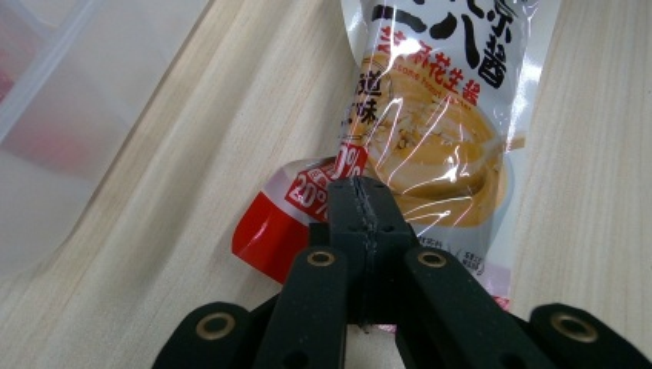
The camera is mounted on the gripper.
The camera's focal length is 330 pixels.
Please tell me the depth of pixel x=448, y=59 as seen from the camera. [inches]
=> It's about 4.4 inches away.
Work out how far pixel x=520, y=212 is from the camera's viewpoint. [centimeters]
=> Somewhere near 12.5 centimeters.
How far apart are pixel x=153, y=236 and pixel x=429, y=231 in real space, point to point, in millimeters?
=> They're about 87 millimeters apart.
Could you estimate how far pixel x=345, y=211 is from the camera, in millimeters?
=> It's 80 millimeters away.
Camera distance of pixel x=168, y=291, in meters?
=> It's about 0.105 meters away.
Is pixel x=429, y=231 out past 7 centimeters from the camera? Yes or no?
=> yes
